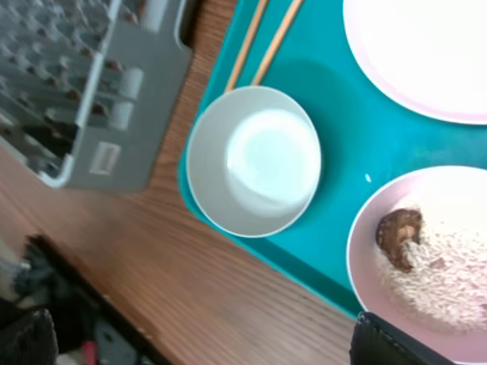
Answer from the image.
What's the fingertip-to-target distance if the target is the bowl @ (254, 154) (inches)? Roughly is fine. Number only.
11

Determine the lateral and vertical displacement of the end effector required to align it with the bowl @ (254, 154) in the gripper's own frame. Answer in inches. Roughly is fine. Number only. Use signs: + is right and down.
(2, 2)

